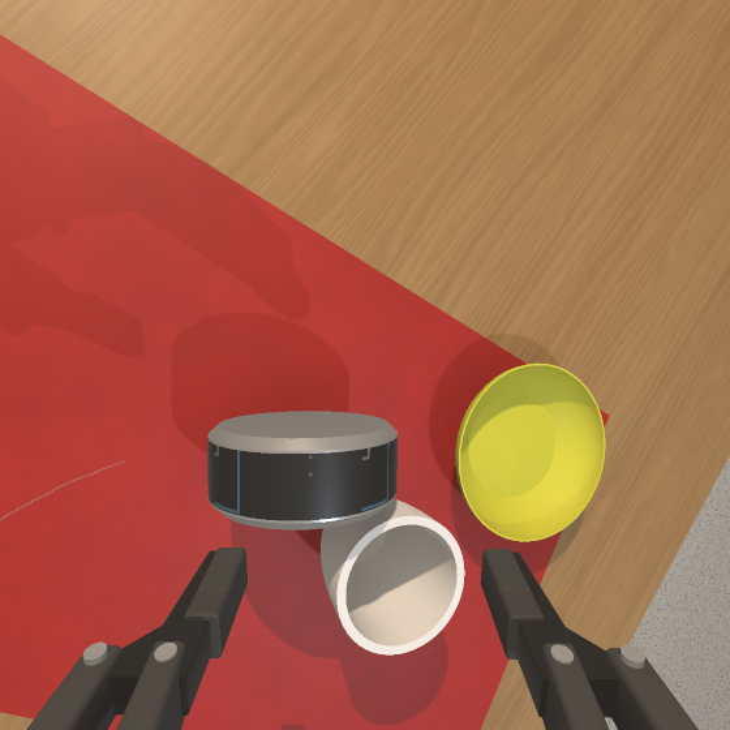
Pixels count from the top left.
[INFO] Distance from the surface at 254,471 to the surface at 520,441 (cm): 19 centimeters
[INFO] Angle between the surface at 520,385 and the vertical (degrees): 55 degrees
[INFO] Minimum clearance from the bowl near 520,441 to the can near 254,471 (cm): 5 centimeters
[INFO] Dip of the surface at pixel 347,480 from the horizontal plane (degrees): 10 degrees
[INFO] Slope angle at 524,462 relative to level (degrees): 0 degrees
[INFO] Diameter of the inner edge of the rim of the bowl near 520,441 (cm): 10 centimeters
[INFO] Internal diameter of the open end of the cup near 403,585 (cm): 5 centimeters
